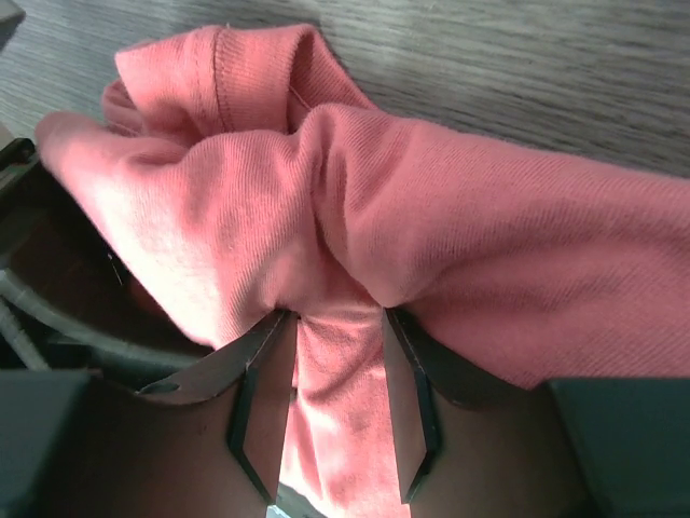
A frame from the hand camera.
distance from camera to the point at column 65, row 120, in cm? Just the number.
14

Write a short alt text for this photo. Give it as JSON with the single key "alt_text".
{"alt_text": "Two gripper fingers at a crumpled pink cloth on a grey wood-look surface"}

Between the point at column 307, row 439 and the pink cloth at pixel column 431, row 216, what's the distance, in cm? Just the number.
12

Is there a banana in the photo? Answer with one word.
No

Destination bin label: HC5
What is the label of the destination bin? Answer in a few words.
HC5

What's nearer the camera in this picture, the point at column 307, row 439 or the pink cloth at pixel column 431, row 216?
pink cloth at pixel column 431, row 216

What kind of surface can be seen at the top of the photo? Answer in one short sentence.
It is a grey surface with a streaky wood-grain look.

